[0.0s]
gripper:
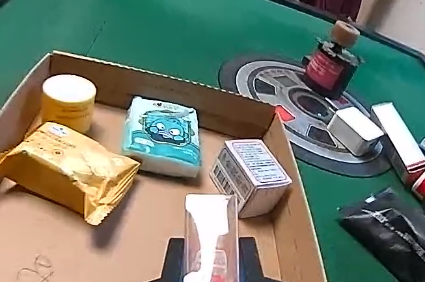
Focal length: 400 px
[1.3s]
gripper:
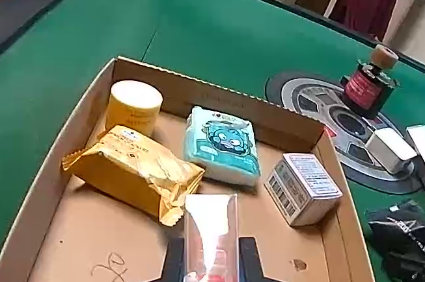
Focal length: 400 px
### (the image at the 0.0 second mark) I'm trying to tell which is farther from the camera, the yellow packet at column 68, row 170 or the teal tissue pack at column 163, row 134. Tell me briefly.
The teal tissue pack, it's more distant.

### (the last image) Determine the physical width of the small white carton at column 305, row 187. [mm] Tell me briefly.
My estimate is 47 mm.

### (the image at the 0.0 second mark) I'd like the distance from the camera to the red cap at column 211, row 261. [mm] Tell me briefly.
103 mm or so.

